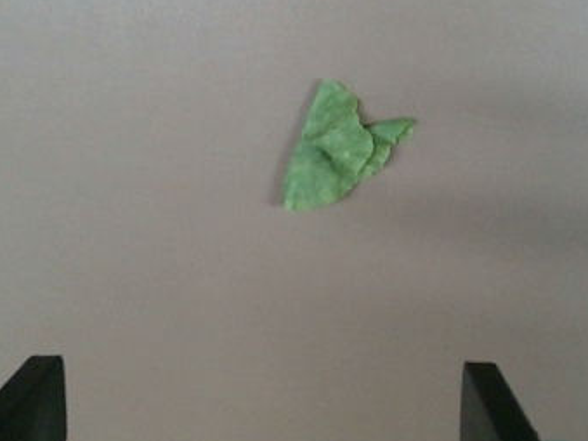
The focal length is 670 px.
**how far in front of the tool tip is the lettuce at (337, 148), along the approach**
Around 40.3 centimeters.

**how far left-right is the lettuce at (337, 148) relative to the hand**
3.5 centimeters right.

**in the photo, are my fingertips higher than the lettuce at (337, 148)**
No.

